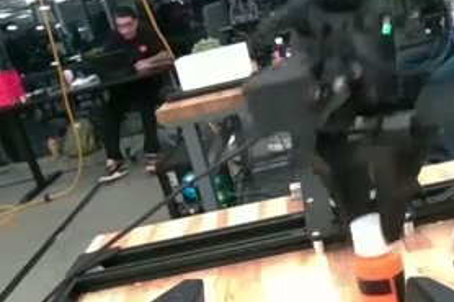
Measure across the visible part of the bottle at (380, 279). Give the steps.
Actual size ≈ 3.2 cm
Edges: (357, 284), (404, 275)
Size in pixels = sqrt((404 - 357)^2 + (284 - 275)^2) = 48 px
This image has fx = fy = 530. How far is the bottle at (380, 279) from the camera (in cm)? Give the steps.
Distance = focal length * actual size / size in pixels = 530 * 3.2 / 48 = 35.3 cm
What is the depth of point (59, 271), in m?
2.862
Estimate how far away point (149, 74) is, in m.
3.563
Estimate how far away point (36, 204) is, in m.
4.215
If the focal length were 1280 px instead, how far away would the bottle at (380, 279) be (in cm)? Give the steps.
Distance = focal length * actual size / size in pixels = 1280 * 3.2 / 48 = 85.3 cm
